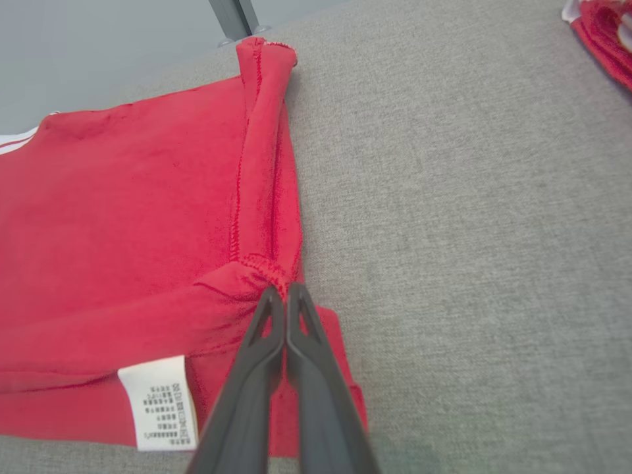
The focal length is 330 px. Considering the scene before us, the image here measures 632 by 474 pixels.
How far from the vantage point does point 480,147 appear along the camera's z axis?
6.49 inches

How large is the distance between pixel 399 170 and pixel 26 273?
0.23 meters

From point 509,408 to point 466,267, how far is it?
5.1cm

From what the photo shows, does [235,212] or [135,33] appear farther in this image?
[135,33]

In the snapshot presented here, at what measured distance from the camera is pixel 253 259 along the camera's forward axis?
0.13 m

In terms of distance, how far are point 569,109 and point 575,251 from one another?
0.08m

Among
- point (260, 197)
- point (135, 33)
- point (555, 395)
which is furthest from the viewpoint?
point (135, 33)

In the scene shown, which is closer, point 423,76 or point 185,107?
point 423,76

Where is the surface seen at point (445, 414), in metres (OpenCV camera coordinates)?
(0.044, 0.060, 0.110)

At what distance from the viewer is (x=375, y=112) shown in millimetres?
194

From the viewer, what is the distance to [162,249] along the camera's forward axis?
6.64 inches

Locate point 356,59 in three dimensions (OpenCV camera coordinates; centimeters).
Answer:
(2.6, -11.9, 23.1)

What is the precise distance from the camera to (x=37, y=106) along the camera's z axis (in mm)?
668

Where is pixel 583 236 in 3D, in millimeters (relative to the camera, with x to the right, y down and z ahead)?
(101, 0, 133)

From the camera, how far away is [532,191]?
0.15m

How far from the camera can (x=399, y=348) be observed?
12.3cm

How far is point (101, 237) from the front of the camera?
184 mm

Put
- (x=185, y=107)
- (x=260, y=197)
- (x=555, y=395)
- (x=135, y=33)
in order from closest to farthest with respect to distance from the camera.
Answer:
(x=555, y=395), (x=260, y=197), (x=185, y=107), (x=135, y=33)

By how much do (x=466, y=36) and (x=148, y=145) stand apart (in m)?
0.21

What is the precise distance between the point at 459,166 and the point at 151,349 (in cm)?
16.4

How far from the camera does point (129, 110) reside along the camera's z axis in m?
0.25

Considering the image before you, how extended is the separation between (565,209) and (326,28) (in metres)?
0.23

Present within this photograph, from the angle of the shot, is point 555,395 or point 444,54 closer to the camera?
point 555,395
